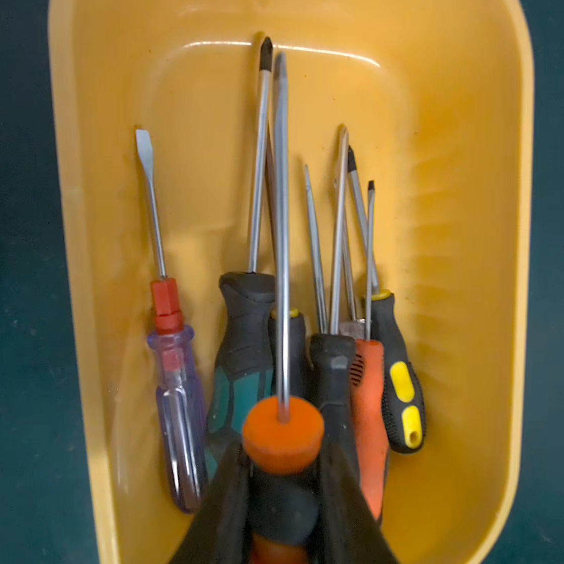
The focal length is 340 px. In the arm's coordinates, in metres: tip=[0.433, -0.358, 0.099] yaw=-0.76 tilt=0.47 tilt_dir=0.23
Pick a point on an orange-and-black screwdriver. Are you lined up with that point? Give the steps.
Orange-and-black screwdriver: at (282, 428)
Where the gripper would land: (287, 465)
Gap right in the picture: about -0.004 m
Gap up in the picture: about 0.018 m
Picture right, in the arm's axes = (cos(yaw), sin(yaw)) = (cos(-0.76), sin(-0.76)) = (0.725, -0.689)
Picture up, in the arm's axes = (-sin(yaw), cos(yaw)) = (0.689, 0.725)
Move = gap right * picture right + gap up * picture up = -0.004 * (0.725, -0.689) + 0.018 * (0.689, 0.725) = (0.010, 0.016) m
New position = tip + move = (0.433, -0.358) + (0.010, 0.016) = (0.443, -0.342) m
Distance to move = sqrt(0.010^2 + 0.016^2) = 0.019 m
Lined up (within 0.02 m)? 0.019 < 0.02, so yes
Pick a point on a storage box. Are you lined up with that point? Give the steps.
Storage box: at (487, 240)
Where the gripper would land: (287, 465)
Gap right in the picture: about 0.095 m
Gap up in the picture: about 0.060 m
Picture right, in the arm's axes = (cos(yaw), sin(yaw)) = (cos(-0.76), sin(-0.76)) = (0.725, -0.689)
Picture up, in the arm's axes = (-sin(yaw), cos(yaw)) = (0.689, 0.725)
Move = gap right * picture right + gap up * picture up = 0.095 * (0.725, -0.689) + 0.060 * (0.689, 0.725) = (0.110, -0.022) m
New position = tip + move = (0.433, -0.358) + (0.110, -0.022) = (0.543, -0.380) m
Distance to move = sqrt(0.110^2 + (-0.022)^2) = 0.112 m
Lined up (within 0.02 m)? 0.112 >= 0.02, so no
